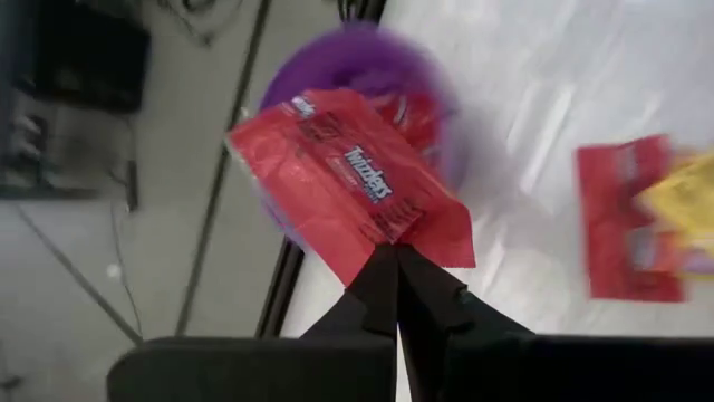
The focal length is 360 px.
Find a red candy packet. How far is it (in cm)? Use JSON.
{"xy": [358, 193], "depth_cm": 12.0}
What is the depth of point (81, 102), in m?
1.875
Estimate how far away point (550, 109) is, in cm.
27.5
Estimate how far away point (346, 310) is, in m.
0.067
